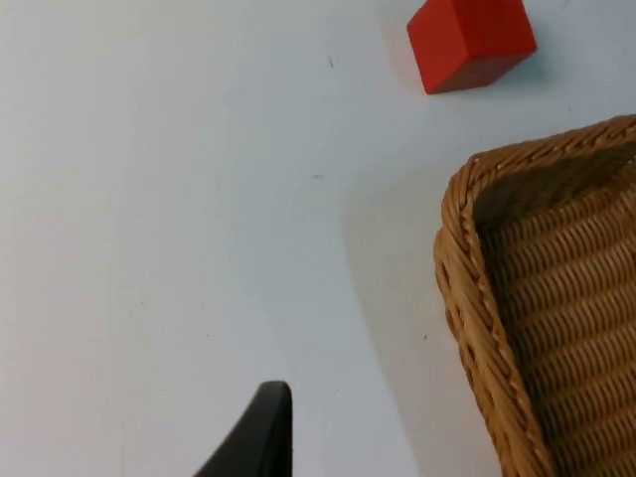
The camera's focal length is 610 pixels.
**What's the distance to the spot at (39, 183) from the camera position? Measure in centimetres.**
The camera is separated from the spot at (39, 183) by 30.9 cm.

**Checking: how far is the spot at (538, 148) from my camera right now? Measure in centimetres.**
From the viewpoint of this photo, the spot at (538, 148) is 31.6 cm away.

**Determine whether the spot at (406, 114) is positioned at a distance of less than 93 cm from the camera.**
yes

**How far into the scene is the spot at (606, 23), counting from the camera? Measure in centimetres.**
From the lens, the spot at (606, 23) is about 45.1 cm away.

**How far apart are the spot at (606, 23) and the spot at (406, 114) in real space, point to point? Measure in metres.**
The distance from the spot at (606, 23) to the spot at (406, 114) is 0.188 m.

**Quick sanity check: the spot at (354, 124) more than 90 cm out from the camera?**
no

